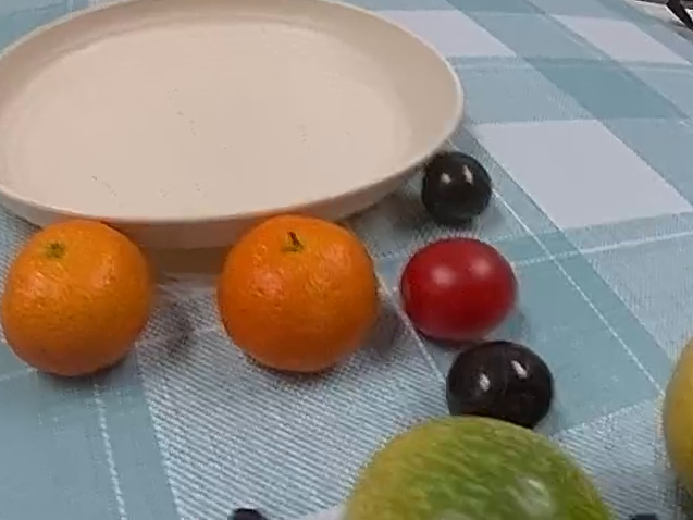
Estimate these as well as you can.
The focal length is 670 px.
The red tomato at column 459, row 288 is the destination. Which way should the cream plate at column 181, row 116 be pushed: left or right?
right
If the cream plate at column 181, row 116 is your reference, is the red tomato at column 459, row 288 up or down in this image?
down
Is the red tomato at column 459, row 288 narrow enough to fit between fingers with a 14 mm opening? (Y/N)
N
